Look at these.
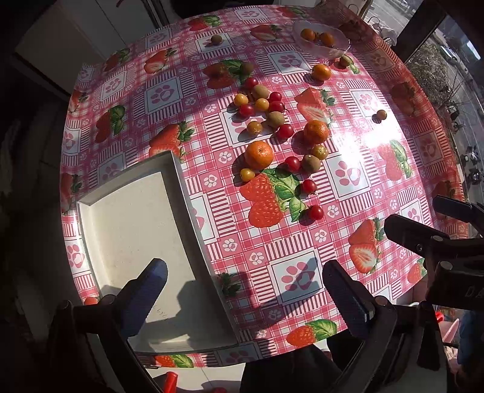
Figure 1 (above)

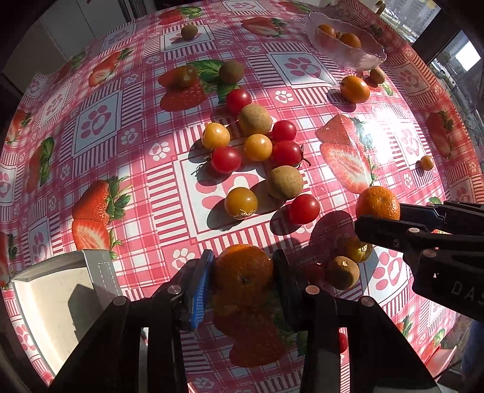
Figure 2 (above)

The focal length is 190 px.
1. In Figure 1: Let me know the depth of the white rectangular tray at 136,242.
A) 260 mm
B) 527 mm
A
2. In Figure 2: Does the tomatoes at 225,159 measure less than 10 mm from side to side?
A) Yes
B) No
B
